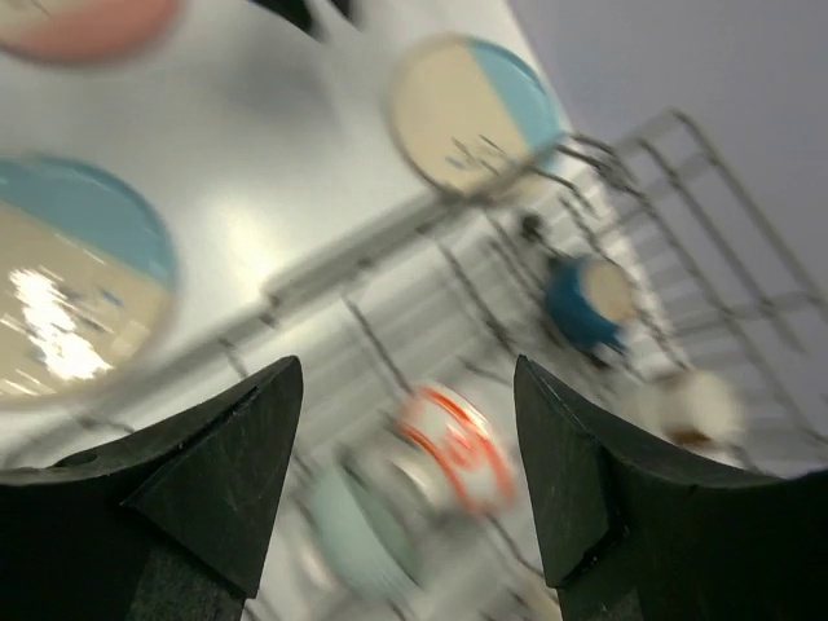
Q1. How far must I push the gripper forward so the fingertips line up with the orange-red bowl at (x=459, y=448)? I need it in centimetres.
A1. 7.2 centimeters

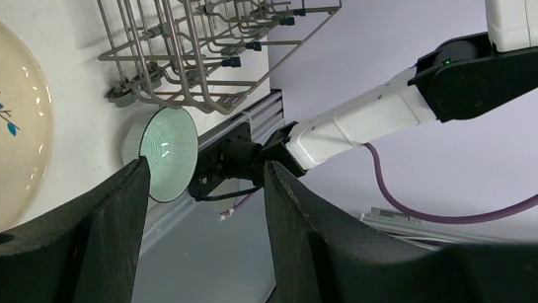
Q2. How far must I push the gripper forward so the fingertips line up with the teal bowl at (x=160, y=168)? I need it in centimetres.
A2. 17.5 centimeters

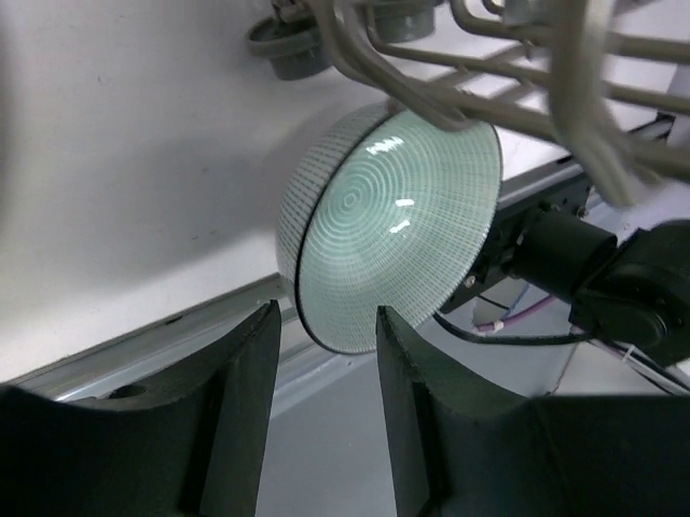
Q3. How far must I push the gripper forward so the fingertips line up with the bowl at (x=394, y=226)? I need it in centimetres.
A3. 5.9 centimeters

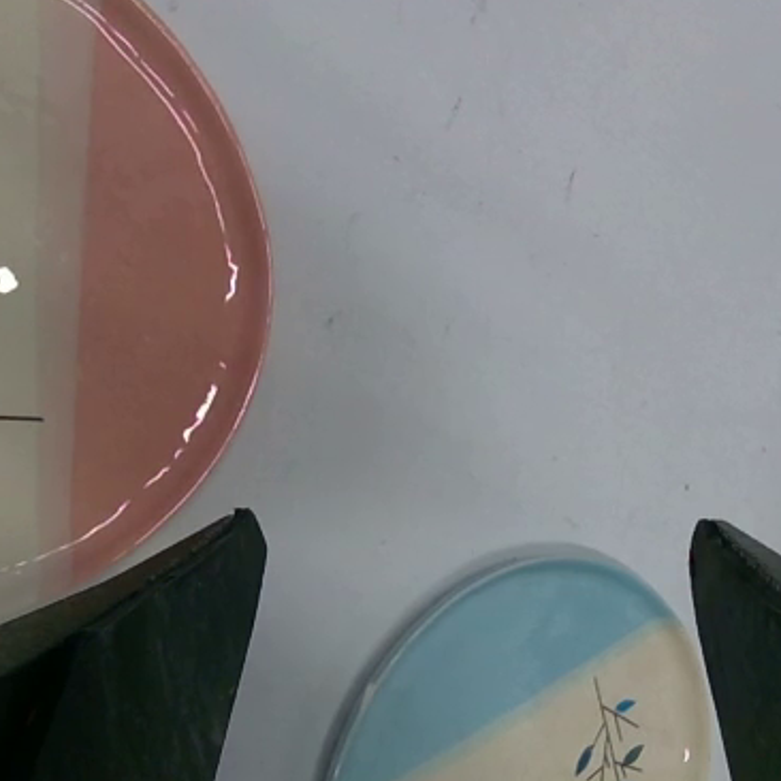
Q4. How far must I push the gripper forward so the fingertips line up with the blue-and-cream plate at (x=511, y=771)? I need it in centimetres.
A4. 3.7 centimeters

